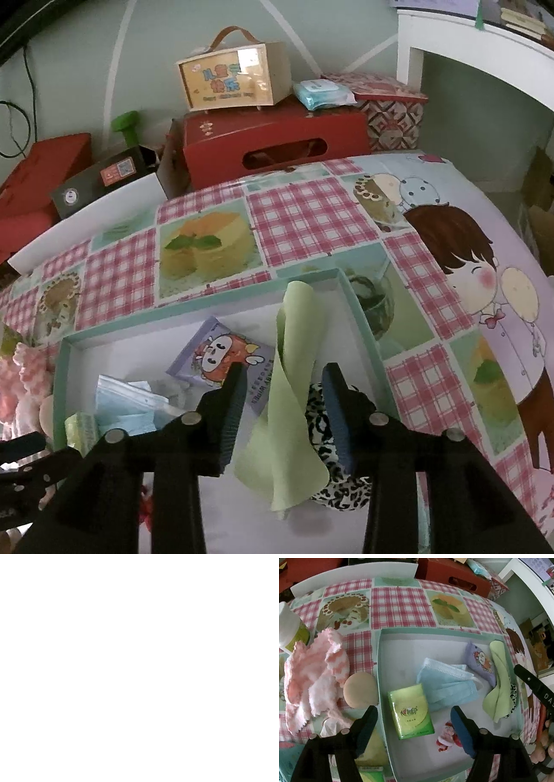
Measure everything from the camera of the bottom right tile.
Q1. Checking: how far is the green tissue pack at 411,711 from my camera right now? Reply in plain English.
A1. It's 13.2 cm away.

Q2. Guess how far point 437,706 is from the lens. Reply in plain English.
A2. I'd say 15.5 cm.

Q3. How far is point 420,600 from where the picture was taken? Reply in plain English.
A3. 23.3 cm, roughly.

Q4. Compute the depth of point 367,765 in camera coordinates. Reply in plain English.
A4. Depth: 12.2 cm.

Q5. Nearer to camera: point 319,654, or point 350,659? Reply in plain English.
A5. Pretty sure it's point 319,654.

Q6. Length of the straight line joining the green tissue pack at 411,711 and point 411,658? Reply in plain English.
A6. Roughly 8.4 cm in a straight line.

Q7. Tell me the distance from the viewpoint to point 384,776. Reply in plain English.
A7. I'd say 12.3 cm.

